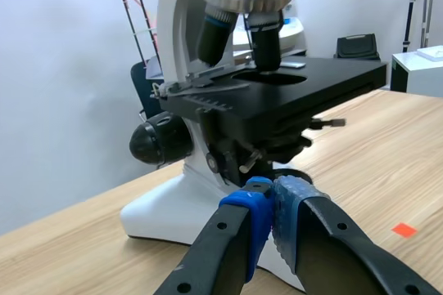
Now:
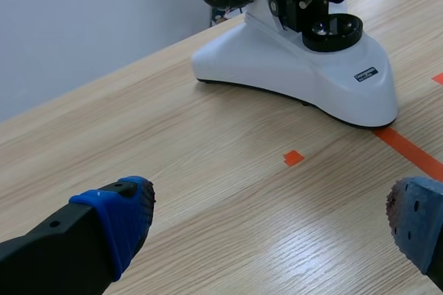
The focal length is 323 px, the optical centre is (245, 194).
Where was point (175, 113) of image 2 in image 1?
[95, 280]
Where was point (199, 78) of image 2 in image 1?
[129, 235]
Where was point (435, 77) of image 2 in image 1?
[395, 228]
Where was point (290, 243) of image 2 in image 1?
out of view
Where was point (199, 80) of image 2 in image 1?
[129, 236]
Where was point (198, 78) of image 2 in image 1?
[128, 234]
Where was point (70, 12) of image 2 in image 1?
[9, 152]
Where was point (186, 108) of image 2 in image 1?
[110, 273]
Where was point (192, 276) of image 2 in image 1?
out of view
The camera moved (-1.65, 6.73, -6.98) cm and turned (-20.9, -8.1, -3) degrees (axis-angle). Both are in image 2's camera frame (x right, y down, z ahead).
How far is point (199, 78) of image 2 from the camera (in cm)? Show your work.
In image 1: (129, 235)
Lens distortion: small
Without the rotation = (129, 235) rotated by (20.9, 8.1, 3) degrees = (178, 111)
Disparity in y = 111 - 78 = 33 px
Pixels from centre = 111 - 194 = -83 px
Depth = (focal length * move down - pixels from centre * move ahead) / disparity = (323 * 6.73 - (-83) * (-6.98)) / 33 = (2173.79 - 579.34) / 33 = 1594.45 / 33 = 48.3 cm
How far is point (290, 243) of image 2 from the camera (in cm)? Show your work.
In image 1: out of view, so can't triangulate
Depth ≈ 29.6 cm
